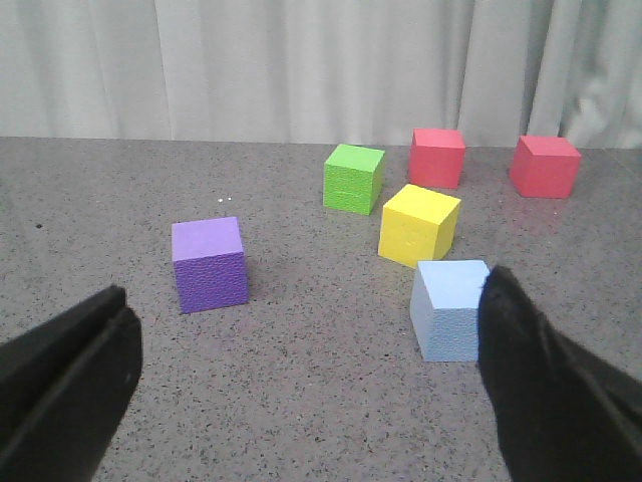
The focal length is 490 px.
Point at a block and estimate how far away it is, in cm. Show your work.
Pixel: (208, 255)
Edge pixels: (202, 220), (217, 307)
Apparent size = √((217 - 202)² + (307 - 220)²) = 88 px
Real size ≈ 8.1 cm
Distance = focal length · real size / apparent size = 490 · 8.1 / 88 = 45.1 cm
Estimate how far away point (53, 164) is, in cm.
68.3
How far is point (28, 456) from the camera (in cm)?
6.5
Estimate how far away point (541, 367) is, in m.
0.080
